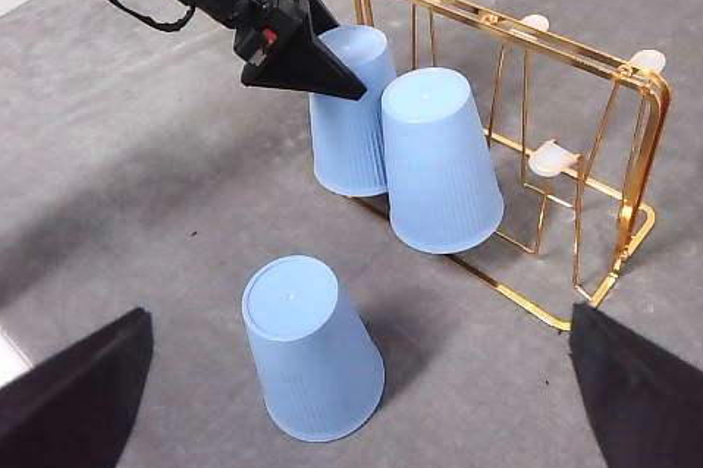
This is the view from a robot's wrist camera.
In this image, is the pale blue ribbed plastic cup seen at 317,361 narrower than 14 centimeters? Write 1 for yes and 0 for no.
=> 1
Can you tell how far the pale blue ribbed plastic cup seen at 317,361 is from the camera? Answer in a sentence.
=> The camera is 36.7 centimeters from the pale blue ribbed plastic cup seen at 317,361.
